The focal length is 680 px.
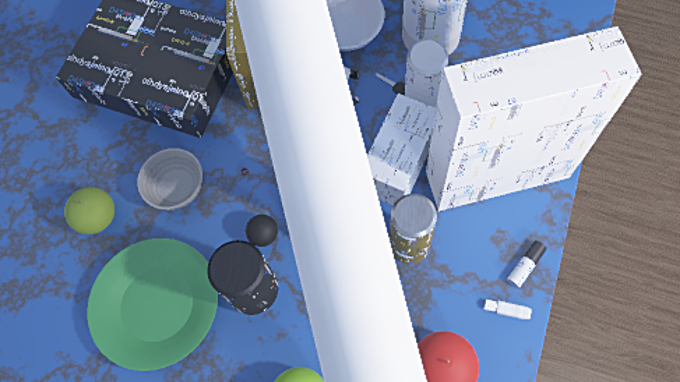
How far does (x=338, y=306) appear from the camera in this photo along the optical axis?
0.373 m

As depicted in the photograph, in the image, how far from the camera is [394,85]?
991 millimetres

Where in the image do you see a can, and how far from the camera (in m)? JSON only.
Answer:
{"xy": [425, 71], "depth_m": 0.850}

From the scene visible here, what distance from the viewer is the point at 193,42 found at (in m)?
0.967

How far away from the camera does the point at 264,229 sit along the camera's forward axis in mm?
888

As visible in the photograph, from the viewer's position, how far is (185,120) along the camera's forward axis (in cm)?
93.5

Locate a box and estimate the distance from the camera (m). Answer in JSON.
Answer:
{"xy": [525, 115], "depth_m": 0.687}

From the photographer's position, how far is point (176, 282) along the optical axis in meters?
0.910

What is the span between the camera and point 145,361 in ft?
2.838

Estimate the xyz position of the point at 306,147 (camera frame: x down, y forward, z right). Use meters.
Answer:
(-0.025, 0.382, -0.019)

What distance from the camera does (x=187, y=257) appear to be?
2.981 ft

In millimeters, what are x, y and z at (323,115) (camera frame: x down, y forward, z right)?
(-44, 384, -9)
